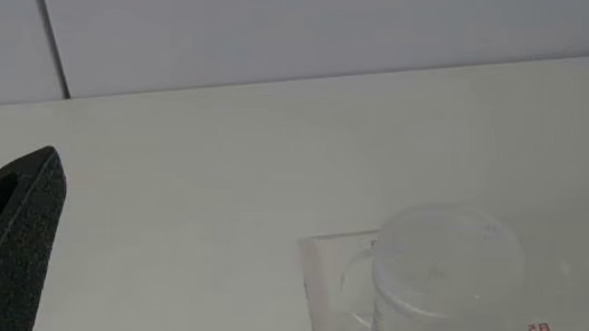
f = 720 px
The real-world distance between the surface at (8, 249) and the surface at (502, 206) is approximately 0.273 meters.
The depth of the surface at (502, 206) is 0.332 meters.
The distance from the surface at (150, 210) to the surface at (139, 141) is 0.049 meters.
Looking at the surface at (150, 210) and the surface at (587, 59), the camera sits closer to the surface at (150, 210).
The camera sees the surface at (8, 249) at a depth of 0.094 meters.
